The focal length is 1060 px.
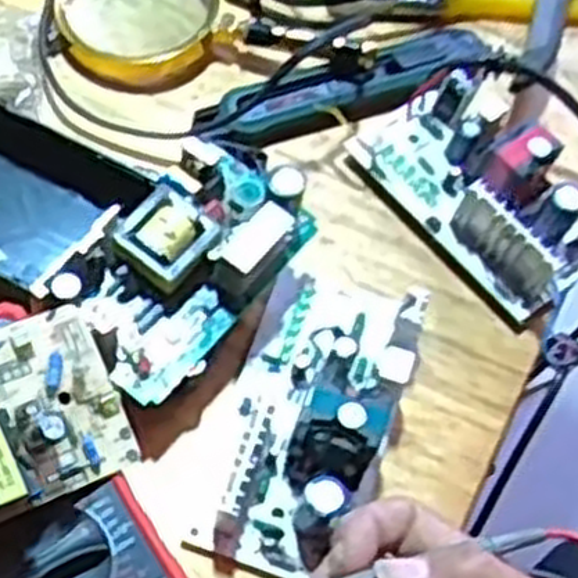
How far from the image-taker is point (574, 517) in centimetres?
113.3

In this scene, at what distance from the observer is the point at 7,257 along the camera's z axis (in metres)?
0.506

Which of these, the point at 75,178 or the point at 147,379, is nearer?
the point at 147,379

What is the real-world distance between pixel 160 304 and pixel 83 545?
0.118 metres

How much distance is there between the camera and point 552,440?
114.7 centimetres

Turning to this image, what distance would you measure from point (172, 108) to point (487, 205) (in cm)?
17.0

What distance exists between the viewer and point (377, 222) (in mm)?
548

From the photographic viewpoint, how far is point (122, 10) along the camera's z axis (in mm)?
586

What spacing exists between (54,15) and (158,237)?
0.581ft

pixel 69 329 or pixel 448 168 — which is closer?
pixel 69 329

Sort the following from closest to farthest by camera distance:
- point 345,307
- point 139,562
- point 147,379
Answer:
1. point 139,562
2. point 147,379
3. point 345,307

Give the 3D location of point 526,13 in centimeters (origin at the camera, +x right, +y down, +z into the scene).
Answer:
(12.5, -14.7, 60.4)

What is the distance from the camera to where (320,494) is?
0.434 m

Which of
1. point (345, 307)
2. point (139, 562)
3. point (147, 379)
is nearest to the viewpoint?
point (139, 562)

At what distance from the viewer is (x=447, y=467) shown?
0.486 metres

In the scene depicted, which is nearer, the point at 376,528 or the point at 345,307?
the point at 376,528

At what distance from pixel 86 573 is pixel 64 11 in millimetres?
314

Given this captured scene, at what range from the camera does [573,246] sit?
543 mm

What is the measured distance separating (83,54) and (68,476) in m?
0.266

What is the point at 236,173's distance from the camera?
0.511m

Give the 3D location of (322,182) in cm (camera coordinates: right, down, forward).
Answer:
(1.6, -5.4, 55.6)

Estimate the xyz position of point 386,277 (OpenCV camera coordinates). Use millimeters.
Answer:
(47, -5, 533)

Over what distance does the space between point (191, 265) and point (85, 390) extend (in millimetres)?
82
